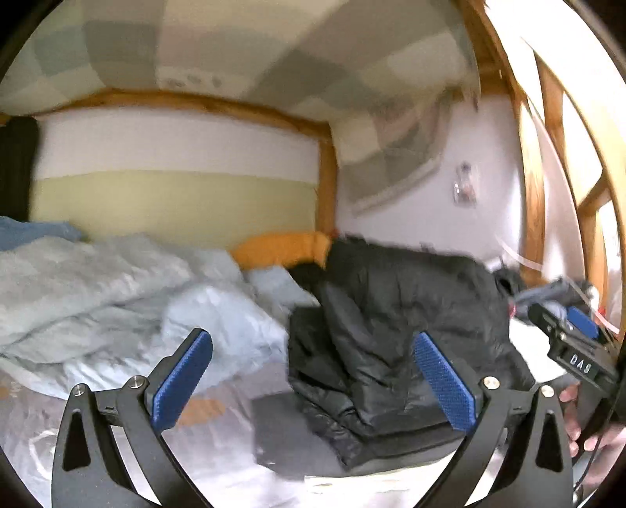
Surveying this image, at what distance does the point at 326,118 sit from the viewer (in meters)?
1.014

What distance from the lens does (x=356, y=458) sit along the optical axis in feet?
0.521

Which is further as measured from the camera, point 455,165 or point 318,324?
point 455,165

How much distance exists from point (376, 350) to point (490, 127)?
858 mm

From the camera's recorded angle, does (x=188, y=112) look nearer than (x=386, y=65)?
No

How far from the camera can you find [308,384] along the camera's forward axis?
0.651 feet

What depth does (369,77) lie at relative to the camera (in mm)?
580

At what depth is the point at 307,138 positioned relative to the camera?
117.0 centimetres

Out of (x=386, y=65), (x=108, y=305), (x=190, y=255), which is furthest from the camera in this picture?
(x=190, y=255)

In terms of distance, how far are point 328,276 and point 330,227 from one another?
60.8 centimetres

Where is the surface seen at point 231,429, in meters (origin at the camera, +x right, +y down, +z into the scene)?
(-0.133, 0.282, 0.316)

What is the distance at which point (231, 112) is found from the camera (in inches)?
34.22

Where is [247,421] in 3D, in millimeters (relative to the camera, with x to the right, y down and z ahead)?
(-112, 280, 341)

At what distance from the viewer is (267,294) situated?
0.748 meters

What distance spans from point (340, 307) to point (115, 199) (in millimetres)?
951

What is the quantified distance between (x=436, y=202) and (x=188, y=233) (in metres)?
0.974

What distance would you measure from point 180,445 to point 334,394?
29.4 centimetres

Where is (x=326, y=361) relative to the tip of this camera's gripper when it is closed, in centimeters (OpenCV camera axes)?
(1.3, 4.8, 5.6)

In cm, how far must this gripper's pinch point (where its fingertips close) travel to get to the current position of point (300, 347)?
10.3

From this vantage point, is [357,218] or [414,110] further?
[357,218]

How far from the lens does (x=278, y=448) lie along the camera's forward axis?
0.636ft

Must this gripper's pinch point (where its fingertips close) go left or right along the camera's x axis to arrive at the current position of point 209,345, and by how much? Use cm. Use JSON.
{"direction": "left", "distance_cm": 4.9}

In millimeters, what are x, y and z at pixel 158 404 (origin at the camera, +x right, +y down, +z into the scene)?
(-49, 46, 55)

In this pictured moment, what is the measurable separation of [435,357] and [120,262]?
2.396 ft

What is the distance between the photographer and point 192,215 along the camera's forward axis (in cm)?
88.7

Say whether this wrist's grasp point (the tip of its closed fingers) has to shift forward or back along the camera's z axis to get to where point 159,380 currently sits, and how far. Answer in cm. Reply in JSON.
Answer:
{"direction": "back", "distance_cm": 6.7}

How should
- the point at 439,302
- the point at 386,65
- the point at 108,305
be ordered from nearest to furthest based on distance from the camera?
the point at 439,302, the point at 108,305, the point at 386,65
